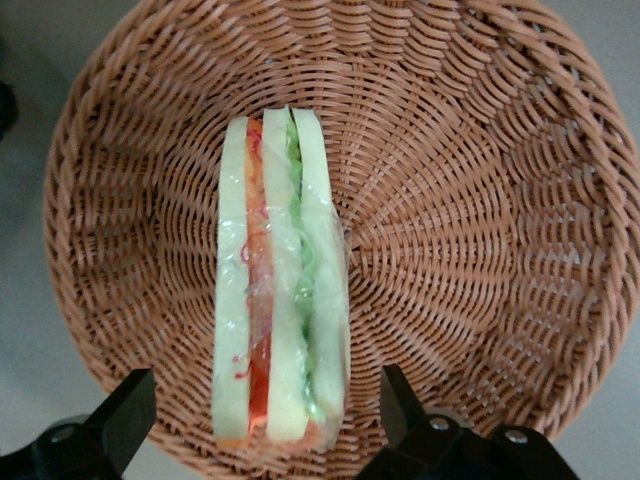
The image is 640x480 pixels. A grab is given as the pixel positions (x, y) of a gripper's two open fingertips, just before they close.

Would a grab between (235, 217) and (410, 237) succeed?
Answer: No

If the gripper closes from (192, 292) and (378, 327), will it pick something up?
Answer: Yes

